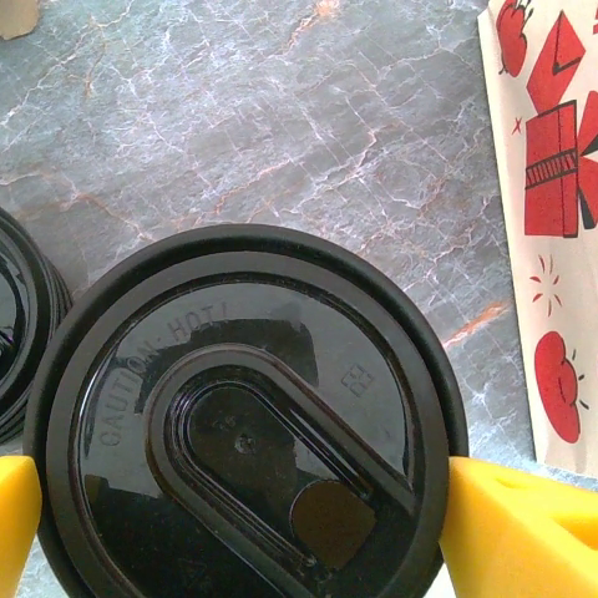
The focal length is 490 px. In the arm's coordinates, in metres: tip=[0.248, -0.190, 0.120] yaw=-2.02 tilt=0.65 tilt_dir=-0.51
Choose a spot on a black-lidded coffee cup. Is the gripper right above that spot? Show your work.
Black-lidded coffee cup: pixel (247, 417)
Where the gripper would land: (234, 481)
Gap right in the image ≈ 0.003 m
Gap up in the image ≈ 0.012 m
Image right, in the arm's axes = (cos(yaw), sin(yaw)) = (cos(-2.02), sin(-2.02)) = (-0.434, -0.901)
Image up, in the arm's axes = (-sin(yaw), cos(yaw)) = (0.901, -0.434)
Move = gap right × image right + gap up × image up = 0.003 × (-0.434, -0.901) + 0.012 × (0.901, -0.434) = (0.010, -0.008) m
Target = tip + move = (0.248, -0.190) + (0.010, -0.008) = (0.258, -0.198) m
Distance to move = √(0.010² + (-0.008)²) = 0.013 m
Lined up (within 0.02 m)? 0.013 < 0.02, so yes
